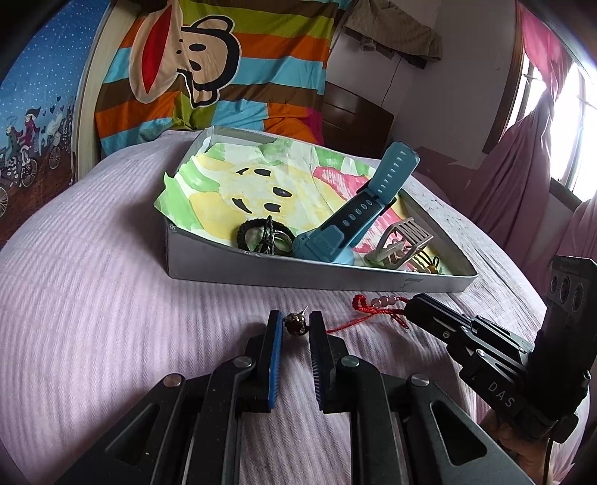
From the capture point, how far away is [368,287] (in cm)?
16.6

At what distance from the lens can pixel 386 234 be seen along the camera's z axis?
176mm

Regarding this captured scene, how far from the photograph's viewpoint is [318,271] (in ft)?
0.454

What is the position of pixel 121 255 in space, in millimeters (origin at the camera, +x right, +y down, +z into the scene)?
(-92, -2, 96)

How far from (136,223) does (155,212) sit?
0.019 m

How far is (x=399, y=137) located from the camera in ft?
4.823

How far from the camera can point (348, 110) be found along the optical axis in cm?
136.8

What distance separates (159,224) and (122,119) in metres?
1.152

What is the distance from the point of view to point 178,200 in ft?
0.419

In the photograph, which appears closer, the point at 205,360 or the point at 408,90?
the point at 205,360

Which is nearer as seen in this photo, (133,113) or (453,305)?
(453,305)

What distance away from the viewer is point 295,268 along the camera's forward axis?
5.20 inches

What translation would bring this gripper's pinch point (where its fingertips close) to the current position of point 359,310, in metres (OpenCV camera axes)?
(0.044, 0.000, 0.020)

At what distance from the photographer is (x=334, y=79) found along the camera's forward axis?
123.4 centimetres

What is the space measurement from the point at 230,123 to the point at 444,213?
1.007 meters

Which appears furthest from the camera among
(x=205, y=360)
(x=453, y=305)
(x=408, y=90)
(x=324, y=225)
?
(x=408, y=90)

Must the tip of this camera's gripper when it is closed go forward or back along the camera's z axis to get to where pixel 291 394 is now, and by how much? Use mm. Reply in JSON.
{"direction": "back", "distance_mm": 35}

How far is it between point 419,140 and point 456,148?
34.0 centimetres

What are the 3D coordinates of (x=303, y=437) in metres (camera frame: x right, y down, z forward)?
(0.004, 0.078, 0.079)

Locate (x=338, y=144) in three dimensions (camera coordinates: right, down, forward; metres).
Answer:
(0.316, -0.839, 1.505)

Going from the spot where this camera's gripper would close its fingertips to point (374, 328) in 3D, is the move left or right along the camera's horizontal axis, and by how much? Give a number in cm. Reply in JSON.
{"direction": "right", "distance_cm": 5.5}

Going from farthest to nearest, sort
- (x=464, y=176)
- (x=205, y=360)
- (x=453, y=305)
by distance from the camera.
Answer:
(x=464, y=176)
(x=453, y=305)
(x=205, y=360)

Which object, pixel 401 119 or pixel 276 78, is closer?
pixel 276 78

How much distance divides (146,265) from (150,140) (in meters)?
1.087

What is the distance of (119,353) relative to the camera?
0.216 ft

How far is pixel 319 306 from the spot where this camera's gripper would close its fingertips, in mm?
21

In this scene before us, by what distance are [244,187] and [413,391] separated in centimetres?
22.5
